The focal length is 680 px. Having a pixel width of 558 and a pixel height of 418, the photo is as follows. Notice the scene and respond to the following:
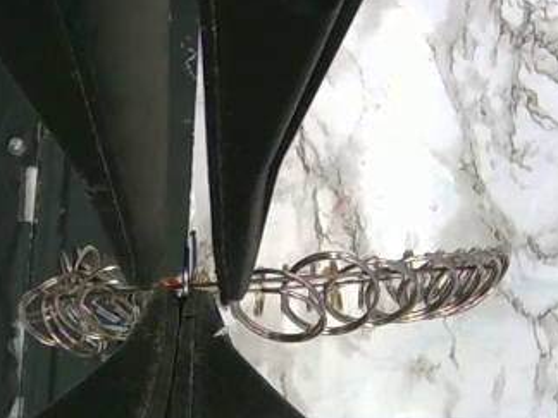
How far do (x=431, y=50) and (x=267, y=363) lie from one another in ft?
0.702

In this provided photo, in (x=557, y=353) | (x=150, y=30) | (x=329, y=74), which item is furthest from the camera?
(x=329, y=74)

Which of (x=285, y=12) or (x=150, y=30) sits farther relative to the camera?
(x=150, y=30)

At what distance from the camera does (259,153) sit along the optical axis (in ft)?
0.346

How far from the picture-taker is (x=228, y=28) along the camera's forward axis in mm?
86

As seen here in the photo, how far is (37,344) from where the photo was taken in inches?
15.93

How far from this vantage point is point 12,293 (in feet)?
1.345

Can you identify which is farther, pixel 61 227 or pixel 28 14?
pixel 61 227

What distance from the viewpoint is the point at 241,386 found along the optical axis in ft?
0.294

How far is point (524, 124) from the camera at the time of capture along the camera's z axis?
16.34 inches

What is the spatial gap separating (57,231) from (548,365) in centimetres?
30.0

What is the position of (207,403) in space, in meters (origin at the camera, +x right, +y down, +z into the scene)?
(-0.009, 0.024, 0.084)

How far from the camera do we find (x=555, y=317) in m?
0.397

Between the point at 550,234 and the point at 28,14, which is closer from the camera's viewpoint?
the point at 28,14

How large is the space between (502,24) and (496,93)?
0.044m

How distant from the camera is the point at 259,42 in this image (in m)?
0.088

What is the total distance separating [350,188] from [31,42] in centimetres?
33.1

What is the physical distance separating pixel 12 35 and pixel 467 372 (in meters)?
0.356

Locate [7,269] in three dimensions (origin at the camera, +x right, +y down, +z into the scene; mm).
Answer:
(-171, 38, 412)

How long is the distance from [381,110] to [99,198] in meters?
0.320

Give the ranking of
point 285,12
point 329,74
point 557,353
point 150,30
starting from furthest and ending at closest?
point 329,74 > point 557,353 > point 150,30 > point 285,12

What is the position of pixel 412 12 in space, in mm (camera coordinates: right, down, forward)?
(82, -121, 428)

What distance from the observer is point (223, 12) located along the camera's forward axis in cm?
8.4
